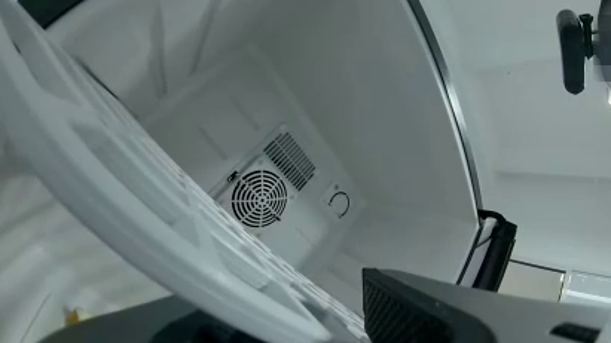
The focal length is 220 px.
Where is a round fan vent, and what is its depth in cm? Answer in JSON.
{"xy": [259, 198], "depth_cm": 30.2}
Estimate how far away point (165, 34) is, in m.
0.104
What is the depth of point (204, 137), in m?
0.261
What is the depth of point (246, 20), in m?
0.183
